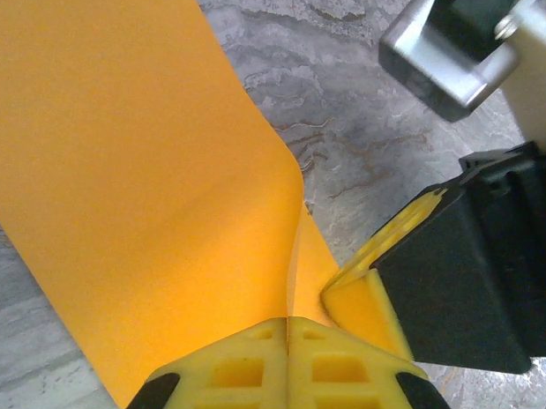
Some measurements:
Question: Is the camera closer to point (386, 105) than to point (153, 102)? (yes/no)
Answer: No.

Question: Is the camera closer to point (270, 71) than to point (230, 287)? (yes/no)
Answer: No.

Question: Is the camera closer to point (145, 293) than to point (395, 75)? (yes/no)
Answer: Yes.

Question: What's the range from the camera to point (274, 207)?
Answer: 0.147m.

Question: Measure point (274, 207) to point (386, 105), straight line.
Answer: 0.096m.

